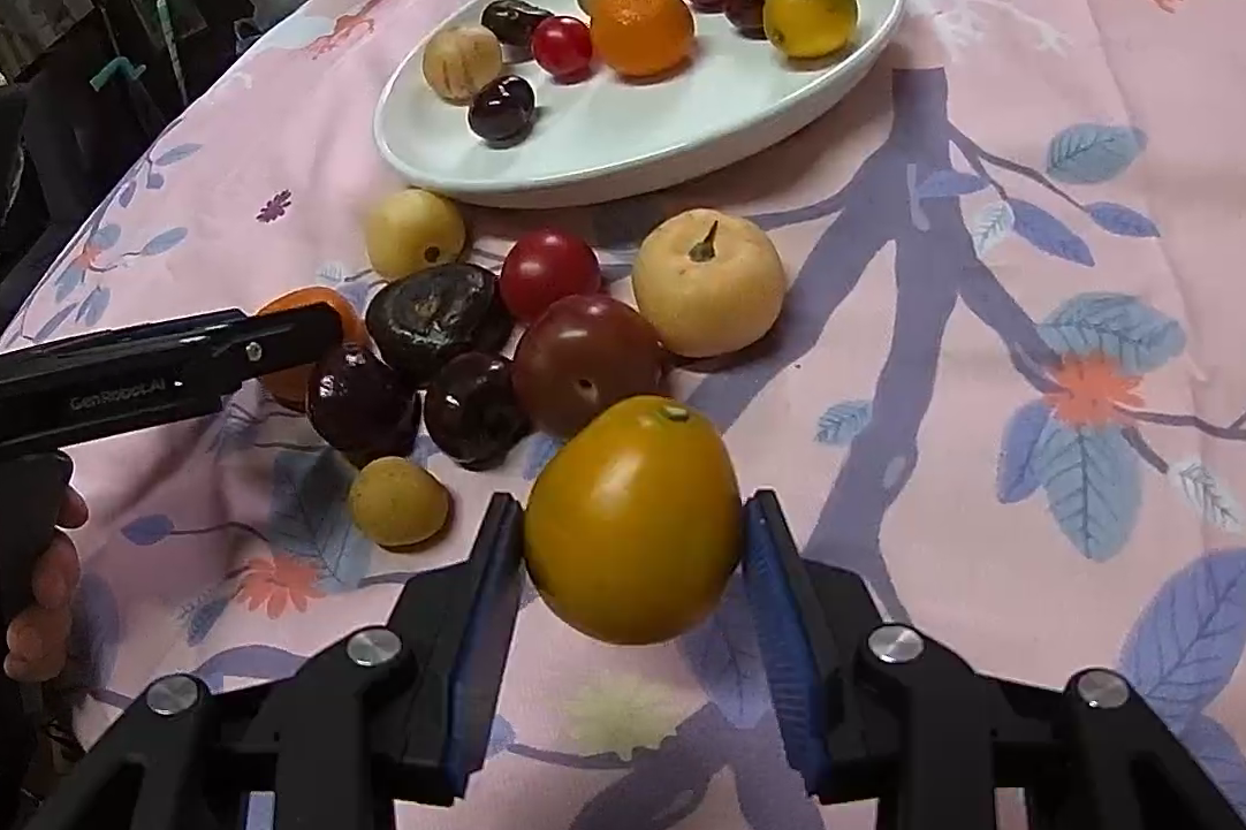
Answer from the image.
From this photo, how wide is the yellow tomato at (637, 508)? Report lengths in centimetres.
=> Probably around 3.6 cm.
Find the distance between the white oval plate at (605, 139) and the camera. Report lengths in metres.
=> Somewhere near 0.291 m.
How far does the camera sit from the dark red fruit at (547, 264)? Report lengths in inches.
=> About 8.7 in.
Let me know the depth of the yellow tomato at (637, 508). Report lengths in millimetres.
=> Depth: 107 mm.
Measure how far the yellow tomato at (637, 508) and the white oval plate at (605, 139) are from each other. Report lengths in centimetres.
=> 21.4 cm
